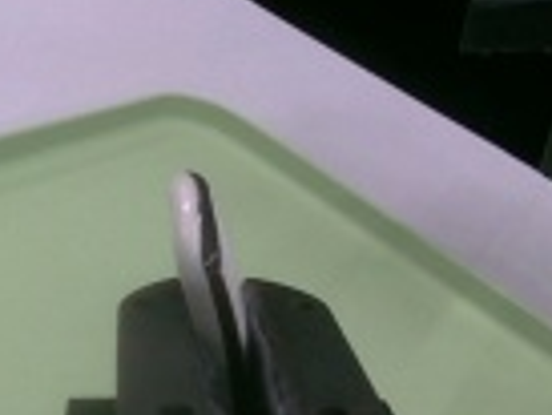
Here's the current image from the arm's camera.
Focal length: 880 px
* **range to pixel (x=384, y=284):** 0.38m
* **Distance (pixel (x=304, y=368), pixel (x=384, y=284)):** 0.29m
* **estimated depth of pixel (x=396, y=352):** 0.34m
* **depth to pixel (x=74, y=284):** 0.28m
